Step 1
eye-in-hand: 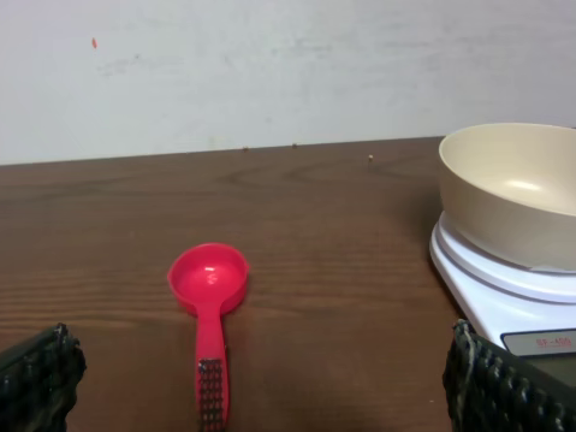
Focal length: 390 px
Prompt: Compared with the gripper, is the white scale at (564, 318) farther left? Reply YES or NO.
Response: NO

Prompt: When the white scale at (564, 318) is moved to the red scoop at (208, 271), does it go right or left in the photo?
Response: Left

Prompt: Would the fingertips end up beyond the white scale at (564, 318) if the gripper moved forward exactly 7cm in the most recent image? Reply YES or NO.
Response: NO

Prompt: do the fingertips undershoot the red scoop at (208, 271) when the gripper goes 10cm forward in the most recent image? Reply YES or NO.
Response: YES

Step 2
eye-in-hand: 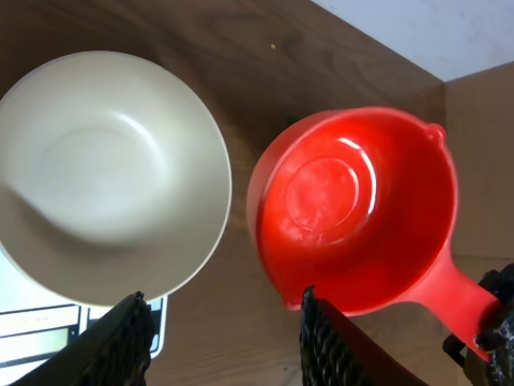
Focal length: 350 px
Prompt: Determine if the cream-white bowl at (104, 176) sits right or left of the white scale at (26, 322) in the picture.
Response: Right

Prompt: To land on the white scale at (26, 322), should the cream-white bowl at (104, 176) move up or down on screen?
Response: Down

